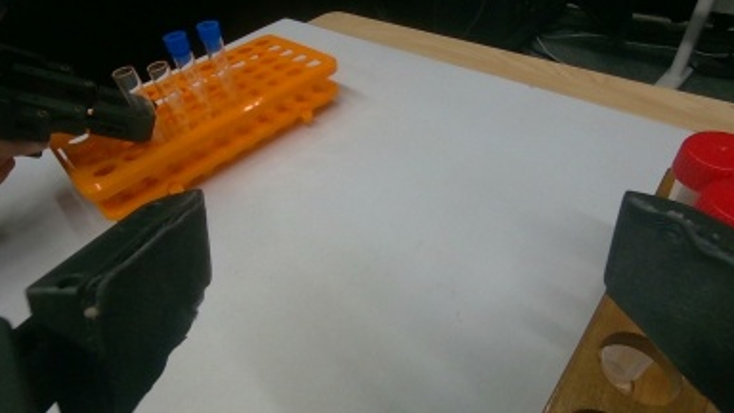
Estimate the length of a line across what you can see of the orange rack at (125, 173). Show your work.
Real span ≈ 24.1 cm
Opposite edges: (76, 187), (320, 51)
Span in pixels = √((320 − 76)² + (187 − 51)²) = 279 px
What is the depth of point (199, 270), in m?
0.082
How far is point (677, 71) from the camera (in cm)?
141.5
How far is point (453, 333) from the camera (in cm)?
23.2
